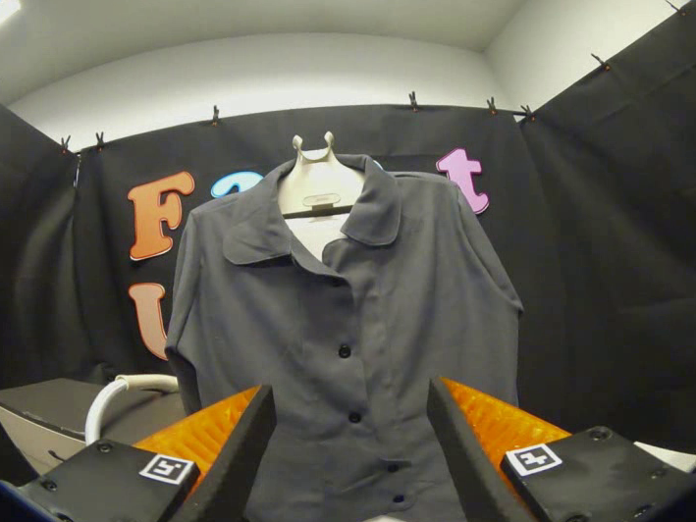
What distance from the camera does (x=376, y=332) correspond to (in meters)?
0.364

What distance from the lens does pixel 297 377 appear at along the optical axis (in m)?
0.343

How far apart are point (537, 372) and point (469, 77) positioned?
1.887m

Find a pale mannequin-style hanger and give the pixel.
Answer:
(317,182)

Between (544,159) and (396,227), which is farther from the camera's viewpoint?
(544,159)

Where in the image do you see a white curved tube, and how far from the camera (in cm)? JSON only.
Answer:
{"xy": [101, 406], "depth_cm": 33.8}

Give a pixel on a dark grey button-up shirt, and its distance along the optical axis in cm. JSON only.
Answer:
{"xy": [346, 351], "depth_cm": 35.2}

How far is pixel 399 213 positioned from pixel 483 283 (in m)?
0.147

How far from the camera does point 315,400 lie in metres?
0.337

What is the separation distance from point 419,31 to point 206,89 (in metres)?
1.410

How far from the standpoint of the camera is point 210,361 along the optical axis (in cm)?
33.1

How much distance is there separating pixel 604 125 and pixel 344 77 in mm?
1271

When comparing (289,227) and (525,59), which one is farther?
(525,59)

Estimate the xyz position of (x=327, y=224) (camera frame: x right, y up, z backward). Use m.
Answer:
(-0.026, 0.053, -0.401)

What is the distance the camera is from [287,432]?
12.79 inches

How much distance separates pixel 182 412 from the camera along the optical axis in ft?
1.513

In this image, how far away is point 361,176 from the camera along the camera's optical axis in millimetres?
443

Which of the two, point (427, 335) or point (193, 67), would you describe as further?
point (193, 67)

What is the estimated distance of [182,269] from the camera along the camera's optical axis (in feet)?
1.187

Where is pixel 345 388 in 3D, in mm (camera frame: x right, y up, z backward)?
(-3, -165, -338)
